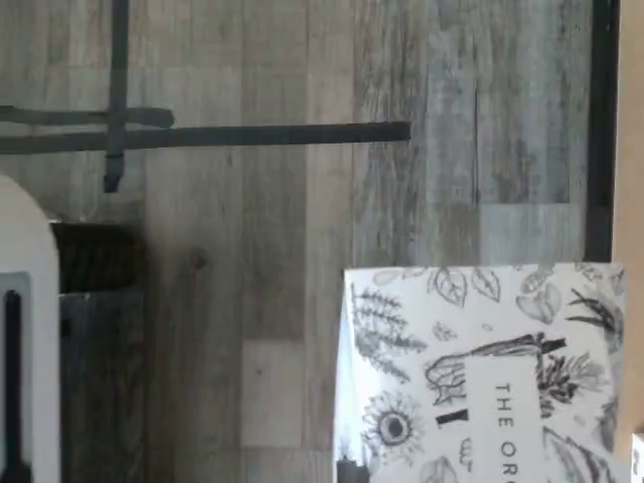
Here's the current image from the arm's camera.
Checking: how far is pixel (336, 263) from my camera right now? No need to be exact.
about 60 centimeters
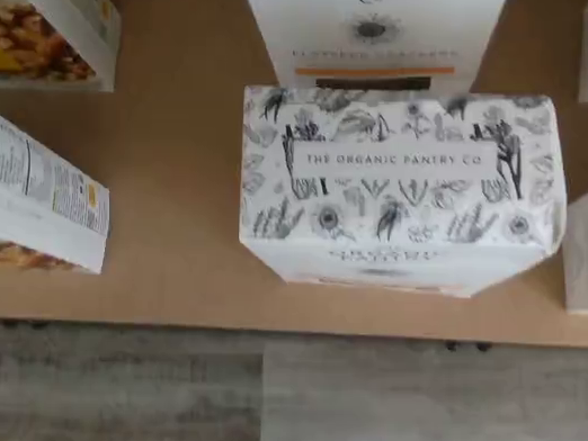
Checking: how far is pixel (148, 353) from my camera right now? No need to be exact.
about 51 centimeters
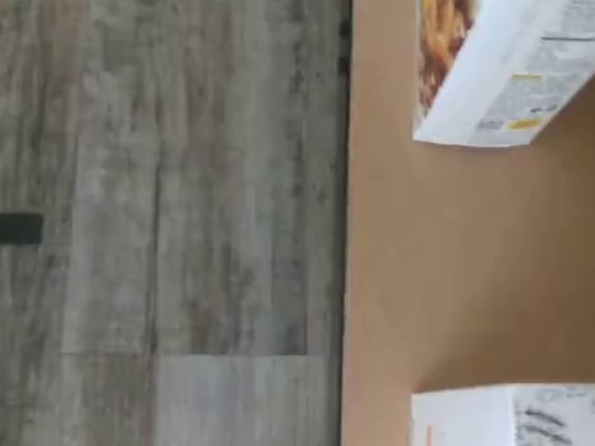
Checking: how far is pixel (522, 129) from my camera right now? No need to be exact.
about 36 centimeters
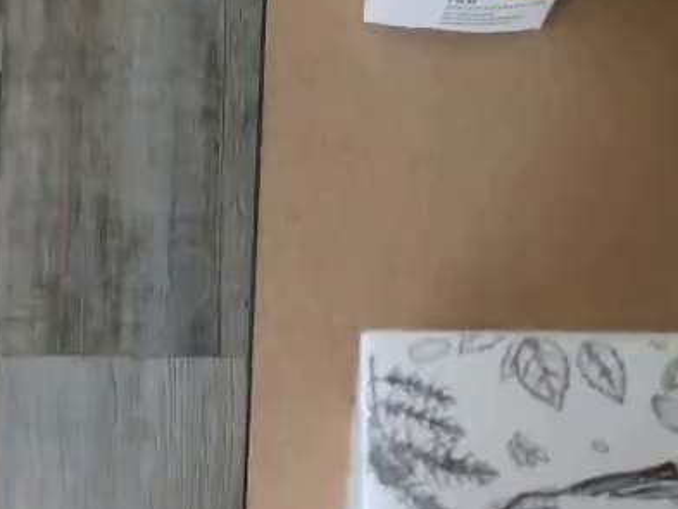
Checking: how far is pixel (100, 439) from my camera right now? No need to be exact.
about 38 centimeters
